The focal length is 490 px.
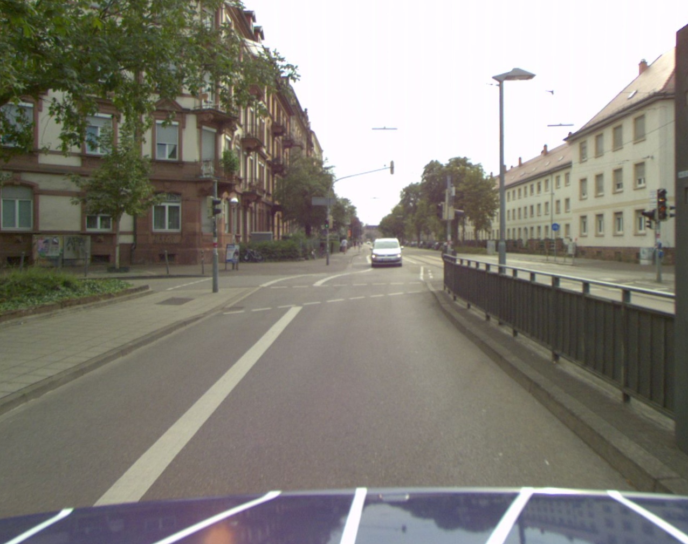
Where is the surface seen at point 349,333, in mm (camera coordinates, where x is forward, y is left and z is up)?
(8869, -101, -1086)

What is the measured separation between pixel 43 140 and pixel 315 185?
2113 cm

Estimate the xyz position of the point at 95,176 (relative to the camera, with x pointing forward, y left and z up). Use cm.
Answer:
(1973, 988, 383)

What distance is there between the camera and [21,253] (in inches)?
886

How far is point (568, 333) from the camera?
5015 mm

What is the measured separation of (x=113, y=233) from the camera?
81.1 feet

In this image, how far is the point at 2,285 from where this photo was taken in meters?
10.8

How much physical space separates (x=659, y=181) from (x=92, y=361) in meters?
31.9

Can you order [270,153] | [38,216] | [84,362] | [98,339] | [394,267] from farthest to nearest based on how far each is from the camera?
[270,153], [394,267], [38,216], [98,339], [84,362]

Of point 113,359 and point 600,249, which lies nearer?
point 113,359

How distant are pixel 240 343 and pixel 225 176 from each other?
2141cm

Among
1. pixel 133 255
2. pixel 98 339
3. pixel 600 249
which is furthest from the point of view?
pixel 600 249

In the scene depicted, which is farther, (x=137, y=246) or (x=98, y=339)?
(x=137, y=246)

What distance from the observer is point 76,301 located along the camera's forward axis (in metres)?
10.9

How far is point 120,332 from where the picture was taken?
29.6ft

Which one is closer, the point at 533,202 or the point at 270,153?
the point at 270,153

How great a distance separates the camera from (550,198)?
60716 mm

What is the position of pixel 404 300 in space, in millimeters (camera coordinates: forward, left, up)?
(13318, -1660, -753)

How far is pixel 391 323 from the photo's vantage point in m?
9.95

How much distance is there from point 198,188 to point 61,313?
17.2 metres

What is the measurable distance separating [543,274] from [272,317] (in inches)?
619

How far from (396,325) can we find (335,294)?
528cm

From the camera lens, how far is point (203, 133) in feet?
87.2
